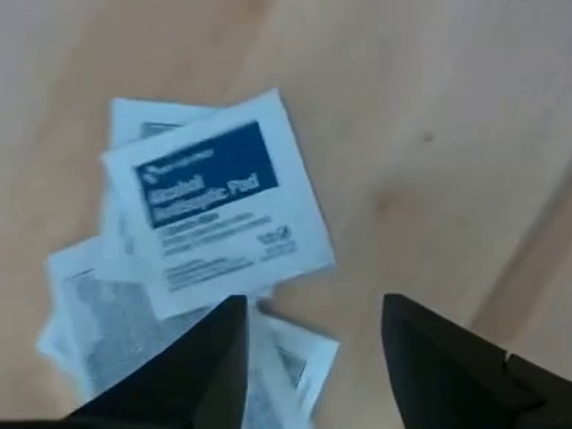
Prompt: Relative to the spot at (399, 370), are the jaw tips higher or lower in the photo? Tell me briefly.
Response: The jaw tips are higher in the photo.

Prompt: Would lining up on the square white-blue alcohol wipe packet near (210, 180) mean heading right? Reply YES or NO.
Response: NO

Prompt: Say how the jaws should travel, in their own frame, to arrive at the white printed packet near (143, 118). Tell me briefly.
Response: Move 0.049 meters left, 0.041 meters up and 0.041 meters forward.

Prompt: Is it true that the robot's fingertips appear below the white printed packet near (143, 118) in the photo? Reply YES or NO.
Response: YES.

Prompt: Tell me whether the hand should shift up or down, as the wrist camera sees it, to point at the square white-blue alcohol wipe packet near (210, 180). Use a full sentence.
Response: It has to go up to point at the square white-blue alcohol wipe packet near (210, 180).

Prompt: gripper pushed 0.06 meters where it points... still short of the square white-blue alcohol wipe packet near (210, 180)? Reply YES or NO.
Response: NO

